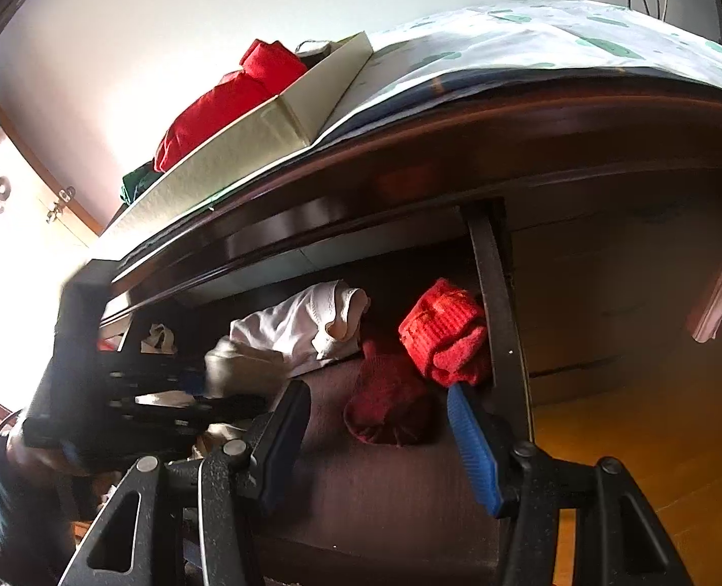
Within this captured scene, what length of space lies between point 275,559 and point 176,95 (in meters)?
0.932

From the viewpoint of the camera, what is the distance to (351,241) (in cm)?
28.2

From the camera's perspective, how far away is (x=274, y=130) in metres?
0.133

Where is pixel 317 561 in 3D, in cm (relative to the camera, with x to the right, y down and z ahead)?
(-3.6, 19.5, 16.3)

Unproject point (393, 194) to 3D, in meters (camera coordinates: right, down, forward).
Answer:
(0.016, -0.050, 0.152)

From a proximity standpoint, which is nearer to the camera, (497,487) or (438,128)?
(497,487)

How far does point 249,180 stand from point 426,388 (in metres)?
0.166

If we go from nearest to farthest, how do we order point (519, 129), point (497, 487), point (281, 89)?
point (497, 487)
point (519, 129)
point (281, 89)

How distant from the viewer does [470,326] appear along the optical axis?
183mm

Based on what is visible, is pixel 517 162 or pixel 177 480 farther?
pixel 517 162

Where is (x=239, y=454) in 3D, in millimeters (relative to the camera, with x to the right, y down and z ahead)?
(-34, 44, 74)

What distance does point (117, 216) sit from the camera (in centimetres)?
29.1

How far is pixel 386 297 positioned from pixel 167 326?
11.93 inches

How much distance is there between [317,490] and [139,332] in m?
0.305

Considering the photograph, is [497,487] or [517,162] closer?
[497,487]

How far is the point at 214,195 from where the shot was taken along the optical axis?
6.58 inches

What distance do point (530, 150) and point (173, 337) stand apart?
0.428m

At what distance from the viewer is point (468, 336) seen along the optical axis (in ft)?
0.590

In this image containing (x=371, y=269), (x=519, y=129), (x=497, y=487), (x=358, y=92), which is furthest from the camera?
(x=371, y=269)

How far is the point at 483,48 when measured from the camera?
0.443 feet

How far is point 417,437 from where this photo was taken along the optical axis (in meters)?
0.186

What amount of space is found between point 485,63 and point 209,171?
15.9cm

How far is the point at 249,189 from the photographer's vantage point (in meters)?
0.154
